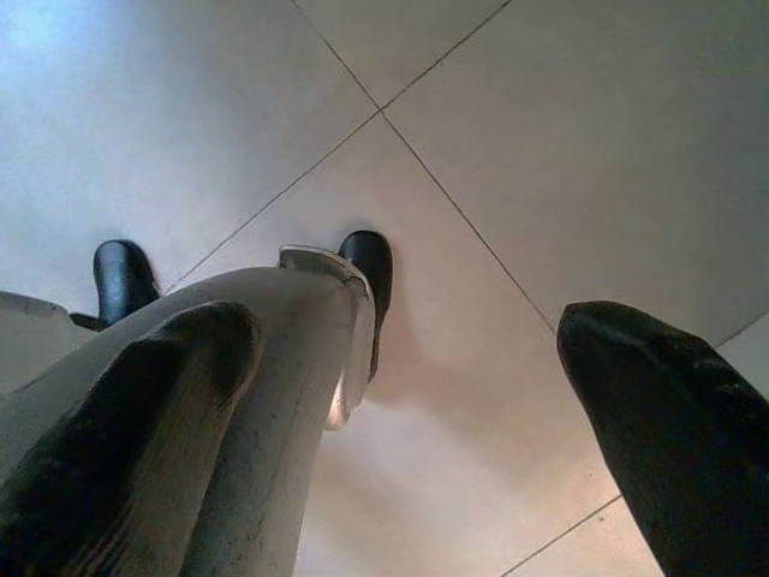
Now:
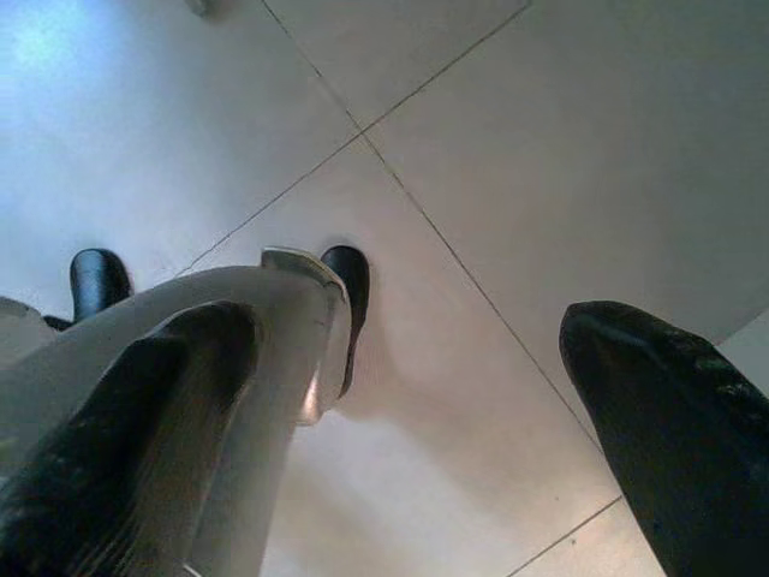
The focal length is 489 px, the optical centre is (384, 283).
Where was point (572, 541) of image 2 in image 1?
[604, 516]
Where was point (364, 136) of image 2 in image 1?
[383, 114]
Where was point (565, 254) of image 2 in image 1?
[596, 231]
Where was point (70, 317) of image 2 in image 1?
[96, 313]
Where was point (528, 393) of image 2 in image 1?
[558, 374]
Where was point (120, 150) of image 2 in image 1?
[130, 139]
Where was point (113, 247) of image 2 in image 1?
[133, 237]
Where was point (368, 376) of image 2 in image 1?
[394, 362]
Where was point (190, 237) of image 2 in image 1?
[207, 227]
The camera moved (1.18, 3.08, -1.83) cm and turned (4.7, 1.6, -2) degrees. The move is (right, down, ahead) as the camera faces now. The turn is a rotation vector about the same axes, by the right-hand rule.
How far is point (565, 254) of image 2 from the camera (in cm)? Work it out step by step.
In image 1: (596, 231)
Lens distortion: small
With the camera's turn undone = (596, 231) rotated by (-4.7, -1.6, 2) degrees = (580, 279)
Parallax in y = 279 - 254 = 25 px
Pixels from centre = 279 - 283 = -4 px
Depth = (focal length * move down - pixels from centre * move ahead) / parallax = (489 * 3.08 - (-4) * (-1.83)) / 25 = (1506.12 - 7.32) / 25 = 1498.8 / 25 = 60.0 cm
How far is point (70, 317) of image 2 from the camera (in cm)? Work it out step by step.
In image 1: (96, 313)
Lens distortion: small
With the camera's turn undone = (96, 313) rotated by (-4.7, -1.6, 2) degrees = (73, 344)
Parallax in y = 344 - 317 = 27 px
Pixels from centre = 344 - 283 = 61 px
Depth = (focal length * move down - pixels from centre * move ahead) / parallax = (489 * 3.08 - 61 * (-1.83)) / 27 = (1506.12 - (-111.63)) / 27 = 1617.75 / 27 = 59.9 cm
